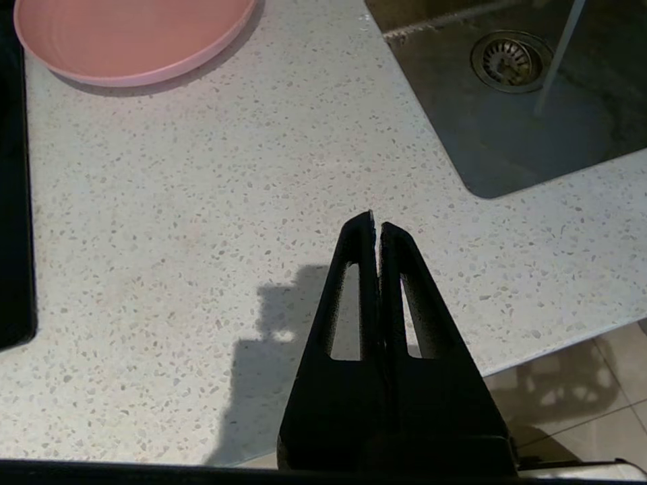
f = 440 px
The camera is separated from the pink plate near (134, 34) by 36.9 cm.
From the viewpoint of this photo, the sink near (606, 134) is 56.0 cm away.
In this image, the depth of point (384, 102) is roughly 33.0 cm.
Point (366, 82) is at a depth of 33.8 cm.
